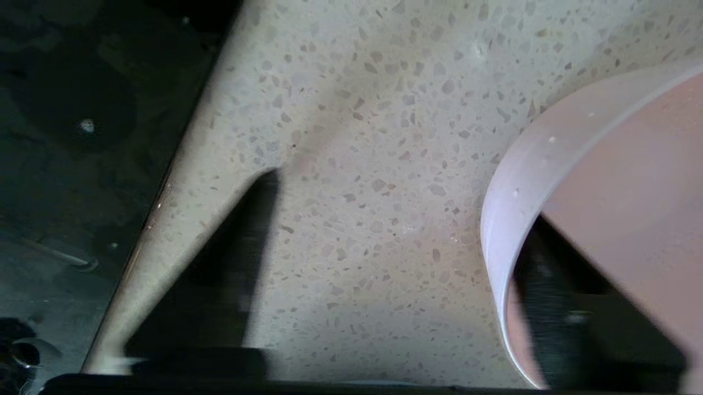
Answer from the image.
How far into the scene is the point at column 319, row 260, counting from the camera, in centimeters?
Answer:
14.8 cm
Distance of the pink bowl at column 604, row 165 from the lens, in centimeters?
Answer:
14.4 cm
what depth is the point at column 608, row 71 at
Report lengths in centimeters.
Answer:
13.2 cm
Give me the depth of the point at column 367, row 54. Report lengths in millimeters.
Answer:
122 mm
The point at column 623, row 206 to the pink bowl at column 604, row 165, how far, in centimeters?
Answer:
2.3 cm
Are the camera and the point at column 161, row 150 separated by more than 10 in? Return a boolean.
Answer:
false
